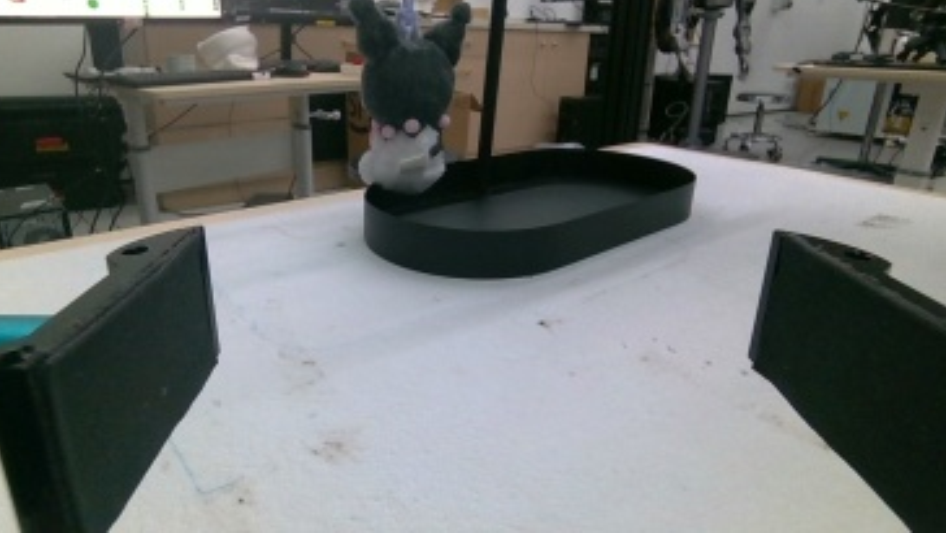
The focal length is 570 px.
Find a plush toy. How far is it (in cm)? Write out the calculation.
Pixel: (409, 58)
Opposite edges: (390, 187), (407, 32)
Size in the image = sqrt((407 - 390)^2 + (187 - 32)^2) = 156 px
True size ≈ 10.2 cm
Distance from the camera = focal length * true size / size in the image = 570 * 10.2 / 156 = 37.3 cm
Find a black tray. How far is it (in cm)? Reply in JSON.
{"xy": [570, 201], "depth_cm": 48.3}
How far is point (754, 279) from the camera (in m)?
0.336
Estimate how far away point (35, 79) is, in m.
2.557
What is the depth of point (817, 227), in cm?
43.1
